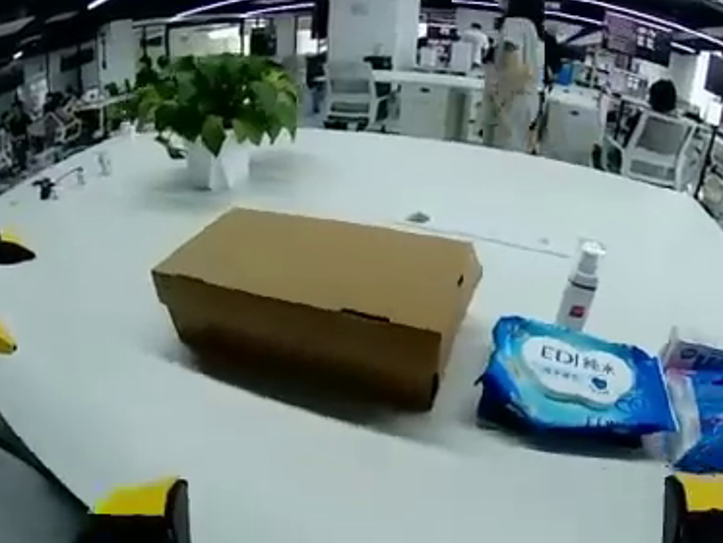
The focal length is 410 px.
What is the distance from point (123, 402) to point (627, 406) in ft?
1.564

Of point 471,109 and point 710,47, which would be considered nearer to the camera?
point 471,109

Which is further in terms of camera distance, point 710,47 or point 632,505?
point 710,47

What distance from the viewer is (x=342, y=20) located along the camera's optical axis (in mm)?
4953

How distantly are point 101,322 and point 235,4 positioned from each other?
717.5cm

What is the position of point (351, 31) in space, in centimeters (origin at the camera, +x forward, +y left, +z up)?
(499.7, 24.7, 333.4)

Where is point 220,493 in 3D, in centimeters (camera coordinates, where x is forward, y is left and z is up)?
(27.1, 11.7, -16.8)

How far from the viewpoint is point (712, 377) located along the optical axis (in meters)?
0.275

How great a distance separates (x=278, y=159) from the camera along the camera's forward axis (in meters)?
1.013

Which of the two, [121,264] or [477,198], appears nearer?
[121,264]

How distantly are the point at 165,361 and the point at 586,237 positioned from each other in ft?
2.166

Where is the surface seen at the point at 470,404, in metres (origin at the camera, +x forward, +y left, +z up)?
(0.342, -0.096, -0.119)

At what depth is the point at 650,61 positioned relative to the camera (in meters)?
2.341

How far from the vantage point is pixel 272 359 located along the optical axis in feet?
1.249

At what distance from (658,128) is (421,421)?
265.1 cm

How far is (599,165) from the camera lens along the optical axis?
8.408 ft

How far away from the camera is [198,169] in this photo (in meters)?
0.835

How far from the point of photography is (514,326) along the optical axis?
1.229ft

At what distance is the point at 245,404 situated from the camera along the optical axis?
351mm

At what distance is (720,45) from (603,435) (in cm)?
736.3

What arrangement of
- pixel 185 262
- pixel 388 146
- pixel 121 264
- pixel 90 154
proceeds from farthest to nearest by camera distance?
pixel 90 154 → pixel 388 146 → pixel 121 264 → pixel 185 262

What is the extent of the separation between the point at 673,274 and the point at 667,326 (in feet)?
0.571

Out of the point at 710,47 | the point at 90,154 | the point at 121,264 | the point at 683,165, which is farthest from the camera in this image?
the point at 710,47
